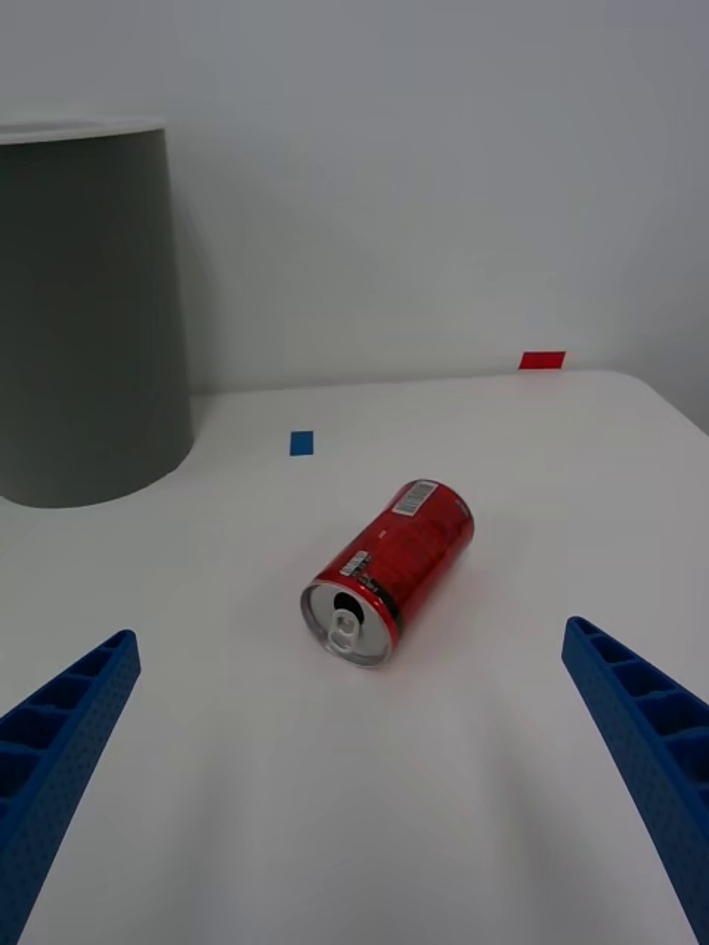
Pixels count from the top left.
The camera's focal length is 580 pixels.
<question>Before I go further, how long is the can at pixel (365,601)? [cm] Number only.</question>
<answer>11.1</answer>
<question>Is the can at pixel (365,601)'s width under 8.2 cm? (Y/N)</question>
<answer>Y</answer>
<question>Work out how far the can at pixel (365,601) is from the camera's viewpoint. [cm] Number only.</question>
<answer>26.8</answer>
